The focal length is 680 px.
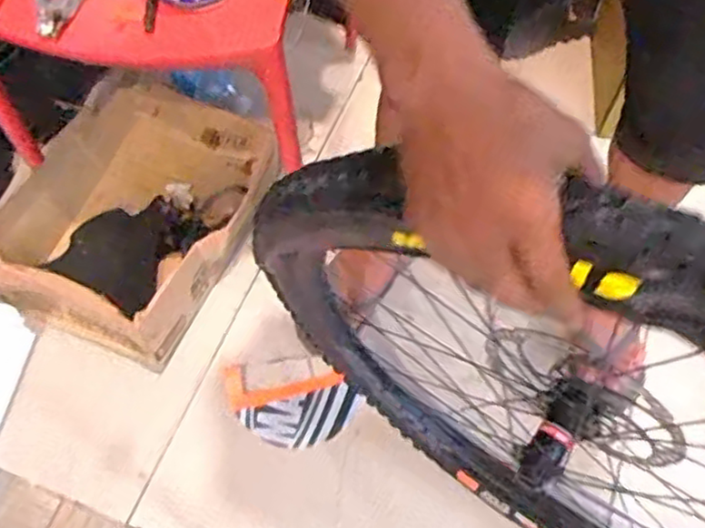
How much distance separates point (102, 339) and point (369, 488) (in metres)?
0.453

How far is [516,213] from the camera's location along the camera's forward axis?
1.178 feet

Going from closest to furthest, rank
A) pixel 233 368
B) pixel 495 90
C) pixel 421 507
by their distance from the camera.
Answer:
pixel 495 90, pixel 421 507, pixel 233 368

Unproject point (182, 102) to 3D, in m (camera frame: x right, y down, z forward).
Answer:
(-0.274, -0.260, 1.098)

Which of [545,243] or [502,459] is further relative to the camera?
[502,459]

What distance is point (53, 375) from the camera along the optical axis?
1033 mm

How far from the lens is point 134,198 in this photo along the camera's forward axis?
1.149 m

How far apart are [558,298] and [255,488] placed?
2.259 feet

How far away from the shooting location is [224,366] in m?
1.023

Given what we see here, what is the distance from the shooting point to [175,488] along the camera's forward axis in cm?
95.3

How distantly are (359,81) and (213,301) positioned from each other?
1.611ft

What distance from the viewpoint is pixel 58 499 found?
0.948 metres

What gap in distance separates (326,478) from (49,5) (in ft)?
2.258

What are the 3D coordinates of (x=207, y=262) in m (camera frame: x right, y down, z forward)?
(-0.218, -0.003, 1.034)

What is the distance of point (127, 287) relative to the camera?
1.073 m

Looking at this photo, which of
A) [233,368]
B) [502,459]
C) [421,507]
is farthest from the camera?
[233,368]

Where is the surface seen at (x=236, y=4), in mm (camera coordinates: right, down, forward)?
(-130, -291, 759)

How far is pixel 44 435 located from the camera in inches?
39.07

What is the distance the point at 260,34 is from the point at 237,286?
460 mm

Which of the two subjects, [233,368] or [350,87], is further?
[350,87]

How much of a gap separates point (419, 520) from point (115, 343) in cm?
50.7

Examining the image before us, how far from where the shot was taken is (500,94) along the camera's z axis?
1.139ft

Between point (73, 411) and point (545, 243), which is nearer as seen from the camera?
point (545, 243)
